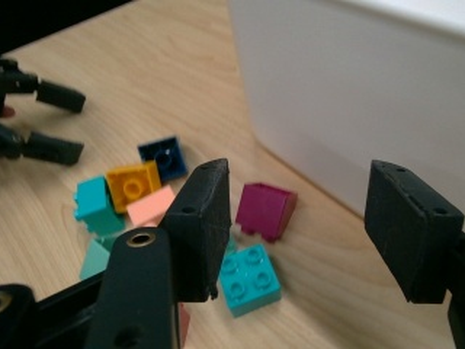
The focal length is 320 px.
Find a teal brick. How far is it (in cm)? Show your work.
Position in the image: (250, 278)
Edge pixels: (236, 252), (258, 307)
Apparent size = √((258 - 236)² + (307 - 252)²) = 59 px
Real size ≈ 3.5 cm
Depth = focal length × real size / apparent size = 320 × 3.5 / 59 = 19.0 cm
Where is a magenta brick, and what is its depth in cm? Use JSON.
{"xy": [266, 211], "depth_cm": 21.0}
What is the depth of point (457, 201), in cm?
14.4
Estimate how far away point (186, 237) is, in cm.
7.4
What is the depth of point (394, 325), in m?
0.181
